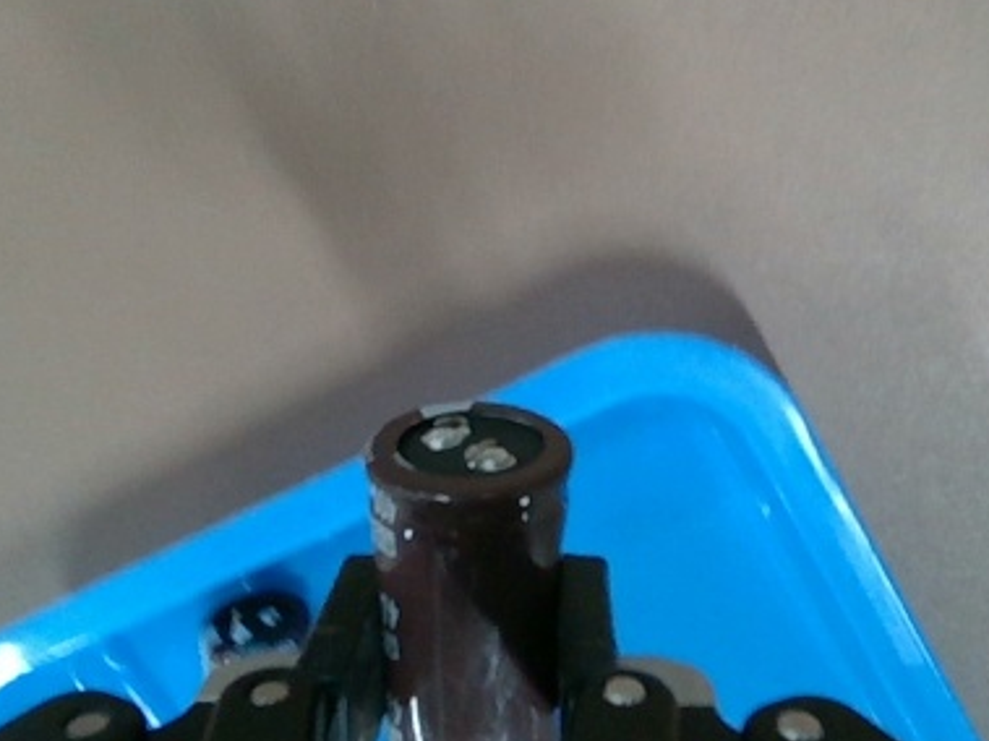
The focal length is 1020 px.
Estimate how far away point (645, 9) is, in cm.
23.3
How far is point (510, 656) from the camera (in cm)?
14.2
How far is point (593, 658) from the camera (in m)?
0.129
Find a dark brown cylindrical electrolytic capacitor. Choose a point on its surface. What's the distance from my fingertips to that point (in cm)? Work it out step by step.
Where the fingertips would meet: pixel (472, 651), depth ≈ 16.4 cm
Dark brown cylindrical electrolytic capacitor: pixel (465, 478), depth ≈ 13.8 cm
Ahead = object depth - fingertip depth = 13.8 - 16.4 = -2.6 cm
Right of the fingertips ≈ 0.1 cm
Down from the fingertips ≈ -3.4 cm
Straight-line distance = sqrt(ahead^2 + right^2 + down^2) = sqrt((-2.6)^2 + 0.1^2 + (-3.4)^2) = 4.3 cm
